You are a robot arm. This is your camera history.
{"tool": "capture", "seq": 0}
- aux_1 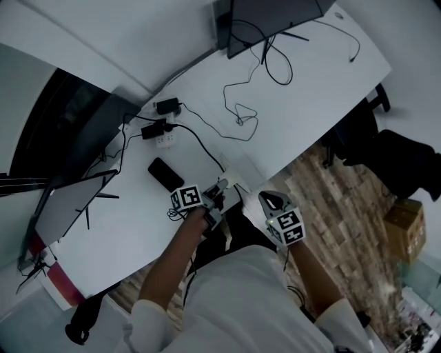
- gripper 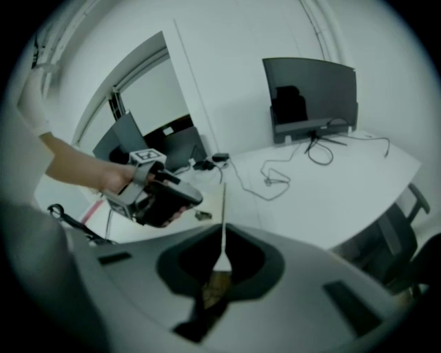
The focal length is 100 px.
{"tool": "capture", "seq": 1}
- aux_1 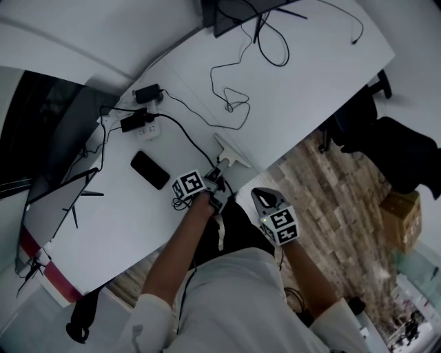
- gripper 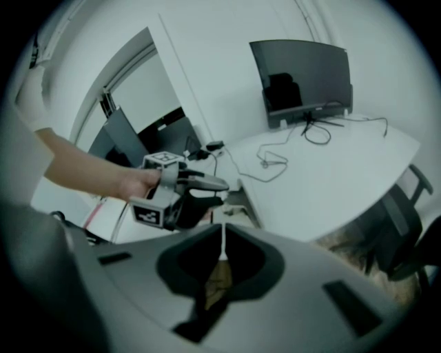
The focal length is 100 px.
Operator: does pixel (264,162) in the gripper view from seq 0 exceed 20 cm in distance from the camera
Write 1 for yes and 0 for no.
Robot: 1
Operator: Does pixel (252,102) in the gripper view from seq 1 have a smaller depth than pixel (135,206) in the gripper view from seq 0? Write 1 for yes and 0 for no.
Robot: 0
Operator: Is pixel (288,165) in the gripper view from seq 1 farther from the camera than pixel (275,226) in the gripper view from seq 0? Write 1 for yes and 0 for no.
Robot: 1
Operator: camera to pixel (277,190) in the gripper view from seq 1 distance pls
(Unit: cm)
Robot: 26.0
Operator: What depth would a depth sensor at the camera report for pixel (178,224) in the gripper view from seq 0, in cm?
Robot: 32.3
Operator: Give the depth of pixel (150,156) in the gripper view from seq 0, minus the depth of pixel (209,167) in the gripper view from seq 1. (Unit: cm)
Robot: -26.9
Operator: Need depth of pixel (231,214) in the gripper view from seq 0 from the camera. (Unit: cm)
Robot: 30.7
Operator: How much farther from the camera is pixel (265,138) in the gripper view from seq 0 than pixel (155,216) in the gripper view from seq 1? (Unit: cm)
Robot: 54.8
